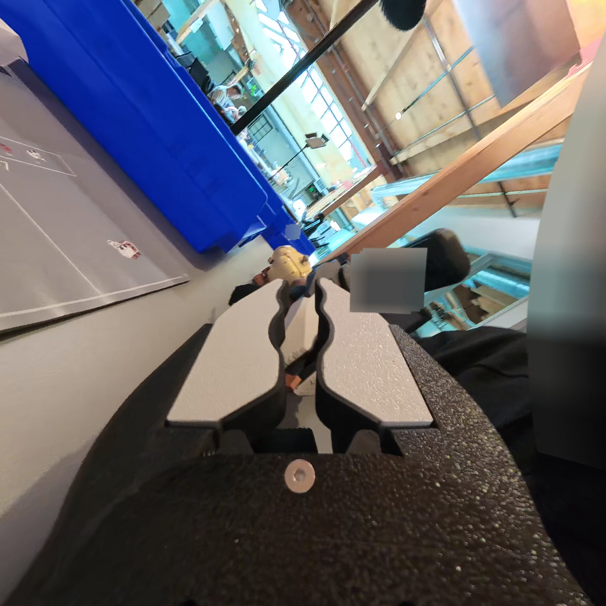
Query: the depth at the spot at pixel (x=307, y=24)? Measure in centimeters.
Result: 444.1 centimeters
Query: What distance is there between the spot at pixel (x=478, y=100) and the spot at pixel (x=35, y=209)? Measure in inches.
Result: 174.5 inches
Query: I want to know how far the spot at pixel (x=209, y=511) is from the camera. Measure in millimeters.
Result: 44 millimeters
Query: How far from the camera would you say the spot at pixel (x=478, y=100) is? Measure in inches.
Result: 121.6 inches
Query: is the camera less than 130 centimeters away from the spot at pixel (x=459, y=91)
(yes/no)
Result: no
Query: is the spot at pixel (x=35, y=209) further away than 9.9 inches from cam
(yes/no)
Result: no
